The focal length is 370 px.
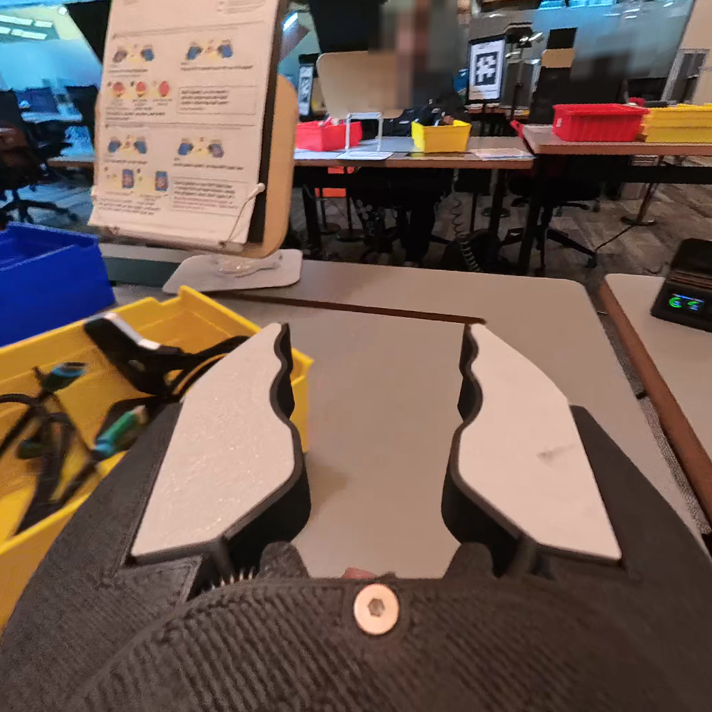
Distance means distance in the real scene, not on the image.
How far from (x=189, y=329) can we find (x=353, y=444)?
0.739 feet

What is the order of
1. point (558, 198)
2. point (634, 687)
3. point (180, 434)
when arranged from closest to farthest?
point (634, 687) < point (180, 434) < point (558, 198)

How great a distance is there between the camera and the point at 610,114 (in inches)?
51.43

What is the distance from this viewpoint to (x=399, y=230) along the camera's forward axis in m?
2.322

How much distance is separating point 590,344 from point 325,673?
51.0cm

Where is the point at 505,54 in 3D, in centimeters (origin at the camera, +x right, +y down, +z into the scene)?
(82.9, -166.7, 197.9)

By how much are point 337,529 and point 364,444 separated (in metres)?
0.083

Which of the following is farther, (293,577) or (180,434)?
(180,434)

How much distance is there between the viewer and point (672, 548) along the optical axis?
5.9 centimetres

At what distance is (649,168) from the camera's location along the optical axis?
4.493ft

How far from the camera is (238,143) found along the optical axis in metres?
0.498

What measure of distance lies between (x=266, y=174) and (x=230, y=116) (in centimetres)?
9.2

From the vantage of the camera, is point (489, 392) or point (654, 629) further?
point (489, 392)

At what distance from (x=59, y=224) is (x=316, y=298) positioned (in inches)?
160.28

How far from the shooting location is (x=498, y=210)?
184.6 cm

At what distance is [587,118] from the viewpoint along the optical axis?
1.339 metres

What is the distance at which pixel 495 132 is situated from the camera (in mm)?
2785

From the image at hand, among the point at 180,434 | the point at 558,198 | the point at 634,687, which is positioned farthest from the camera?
the point at 558,198

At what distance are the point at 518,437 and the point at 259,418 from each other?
2.29 inches

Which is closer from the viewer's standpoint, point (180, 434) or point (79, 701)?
point (79, 701)

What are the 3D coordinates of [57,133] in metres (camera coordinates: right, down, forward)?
(-3.597, -2.704, 4.679)

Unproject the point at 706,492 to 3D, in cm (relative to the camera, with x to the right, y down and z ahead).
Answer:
(28.3, 10.9, 28.8)

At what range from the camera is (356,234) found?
2887 mm
